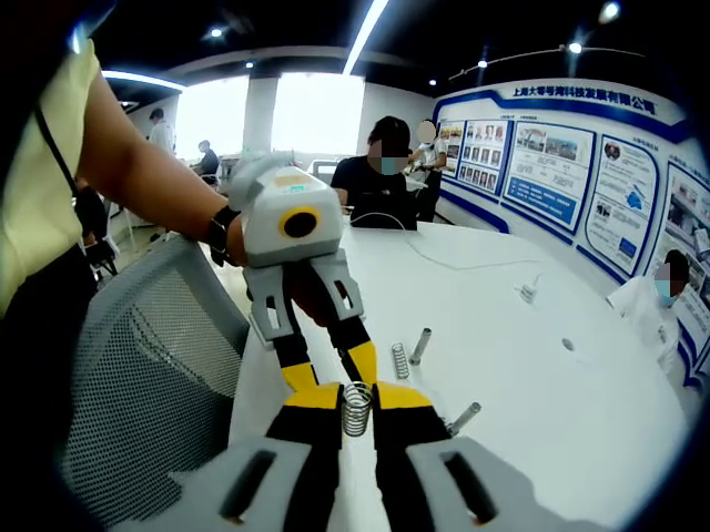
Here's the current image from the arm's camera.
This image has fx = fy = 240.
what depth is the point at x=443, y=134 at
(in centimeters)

370.1 cm

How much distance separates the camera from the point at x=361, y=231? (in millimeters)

715 mm

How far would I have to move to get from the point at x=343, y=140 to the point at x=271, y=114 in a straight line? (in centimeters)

156.6 cm

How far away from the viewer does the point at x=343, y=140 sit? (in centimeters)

409.9 cm

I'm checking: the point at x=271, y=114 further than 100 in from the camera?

yep

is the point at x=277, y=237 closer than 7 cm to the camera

nope

